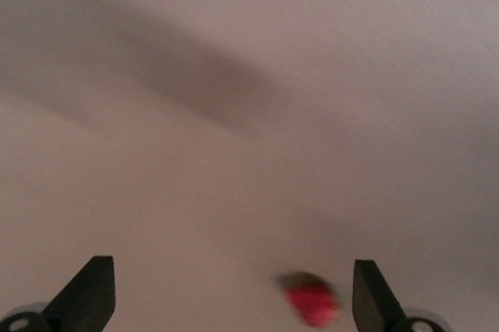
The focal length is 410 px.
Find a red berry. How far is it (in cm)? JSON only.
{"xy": [310, 304], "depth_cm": 30.1}
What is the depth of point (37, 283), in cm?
32.9
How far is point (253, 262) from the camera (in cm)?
30.4
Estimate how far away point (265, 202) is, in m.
0.282
